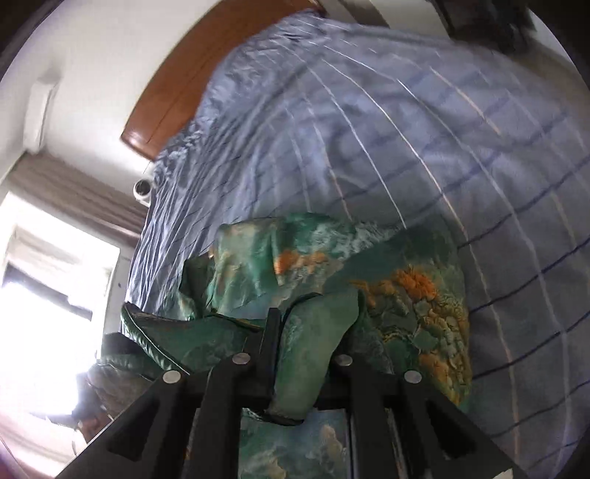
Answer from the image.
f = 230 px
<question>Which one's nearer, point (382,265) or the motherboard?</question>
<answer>can't see any motherboard</answer>
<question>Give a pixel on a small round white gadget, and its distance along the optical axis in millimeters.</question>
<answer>(143,189), 1787 mm</answer>
